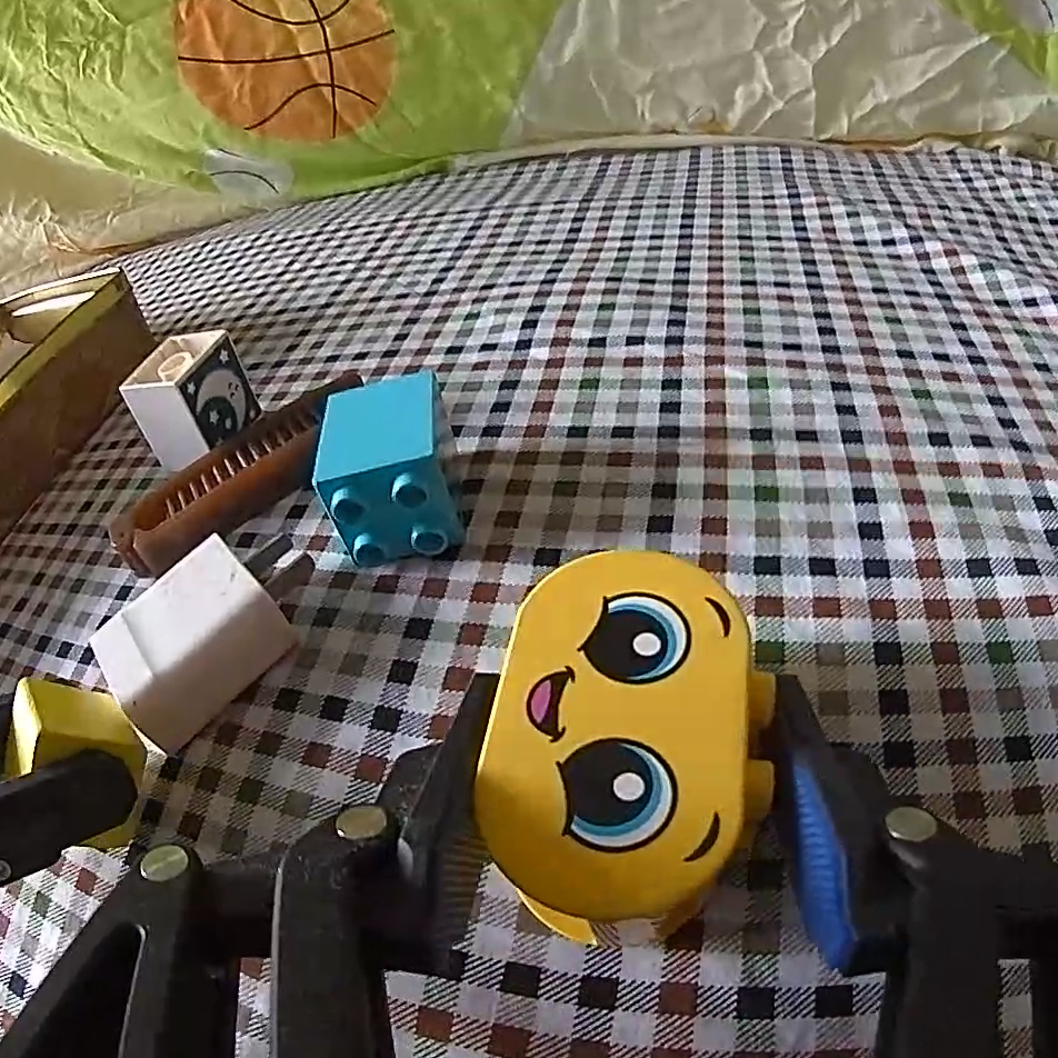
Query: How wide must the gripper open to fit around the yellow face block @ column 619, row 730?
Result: Just about 0.039 m.
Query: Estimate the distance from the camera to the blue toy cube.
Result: Its depth is about 0.160 m.
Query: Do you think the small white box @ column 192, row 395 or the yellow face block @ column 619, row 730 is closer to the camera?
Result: The yellow face block, by the look of it.
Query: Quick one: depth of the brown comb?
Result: It's roughly 0.185 m from the lens.
